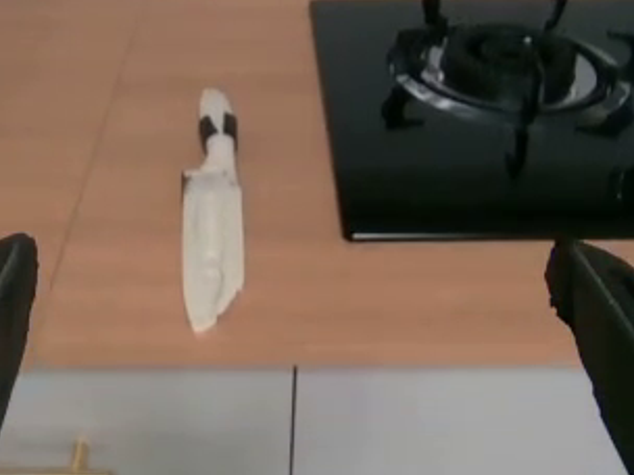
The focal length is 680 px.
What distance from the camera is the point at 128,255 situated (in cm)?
45.6

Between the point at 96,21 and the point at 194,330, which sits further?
the point at 96,21

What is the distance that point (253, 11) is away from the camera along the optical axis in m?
0.777

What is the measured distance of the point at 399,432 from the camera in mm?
513

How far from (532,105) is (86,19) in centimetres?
47.1

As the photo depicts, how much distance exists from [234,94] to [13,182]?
0.217 m

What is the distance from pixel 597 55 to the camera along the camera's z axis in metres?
0.686

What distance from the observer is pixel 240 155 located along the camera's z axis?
0.549 meters

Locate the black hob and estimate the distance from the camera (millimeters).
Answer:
[459,180], 535 millimeters

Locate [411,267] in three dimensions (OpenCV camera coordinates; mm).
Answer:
(62, 21, 460)

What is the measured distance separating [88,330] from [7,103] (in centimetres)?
30.0

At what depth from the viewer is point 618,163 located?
563mm

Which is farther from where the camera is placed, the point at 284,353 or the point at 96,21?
the point at 96,21

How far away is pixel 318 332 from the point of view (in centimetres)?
41.4

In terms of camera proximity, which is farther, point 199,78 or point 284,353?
point 199,78

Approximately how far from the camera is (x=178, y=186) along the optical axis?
1.694 feet

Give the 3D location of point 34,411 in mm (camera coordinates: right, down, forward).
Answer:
(-198, 122, 452)

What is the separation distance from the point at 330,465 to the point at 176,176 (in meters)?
0.263
